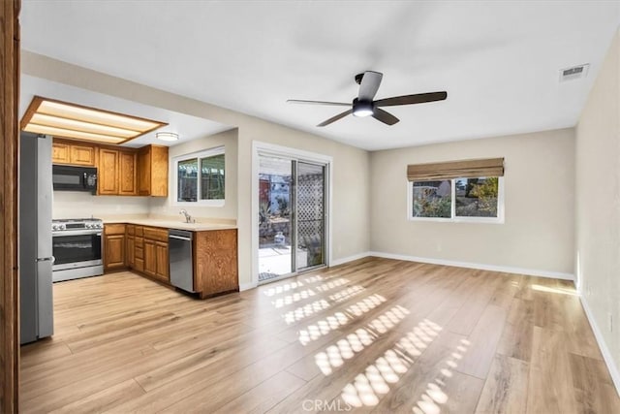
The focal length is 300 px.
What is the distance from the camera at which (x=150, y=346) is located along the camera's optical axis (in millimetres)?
2490

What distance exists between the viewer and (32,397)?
1836 millimetres

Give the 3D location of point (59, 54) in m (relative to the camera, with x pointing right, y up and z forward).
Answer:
(-2.07, 1.26, 2.48)

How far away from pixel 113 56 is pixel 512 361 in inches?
157

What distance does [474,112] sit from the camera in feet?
13.0

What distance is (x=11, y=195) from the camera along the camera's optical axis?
741 millimetres

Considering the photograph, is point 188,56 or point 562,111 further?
point 562,111

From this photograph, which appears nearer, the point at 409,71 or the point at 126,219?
the point at 409,71

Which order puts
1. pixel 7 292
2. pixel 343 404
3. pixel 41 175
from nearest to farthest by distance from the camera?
pixel 7 292 < pixel 343 404 < pixel 41 175

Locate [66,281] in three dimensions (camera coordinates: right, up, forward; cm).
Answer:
(-364, -111, 448)

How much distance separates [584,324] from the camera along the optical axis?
295 cm

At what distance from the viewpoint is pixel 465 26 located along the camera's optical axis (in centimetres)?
208

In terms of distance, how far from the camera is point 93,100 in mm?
2990

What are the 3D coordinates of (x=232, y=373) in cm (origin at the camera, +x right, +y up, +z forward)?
(-54, -116, 209)

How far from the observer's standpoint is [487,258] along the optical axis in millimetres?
5328

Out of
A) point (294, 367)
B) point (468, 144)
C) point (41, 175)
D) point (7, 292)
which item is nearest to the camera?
point (7, 292)

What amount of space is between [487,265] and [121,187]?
677cm

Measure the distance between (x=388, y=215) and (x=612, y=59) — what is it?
449cm

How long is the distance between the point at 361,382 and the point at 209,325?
1607 mm

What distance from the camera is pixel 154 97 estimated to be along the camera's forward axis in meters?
3.17

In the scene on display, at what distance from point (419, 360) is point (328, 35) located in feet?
8.27

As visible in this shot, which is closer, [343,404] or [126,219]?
[343,404]

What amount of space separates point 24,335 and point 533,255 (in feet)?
21.3
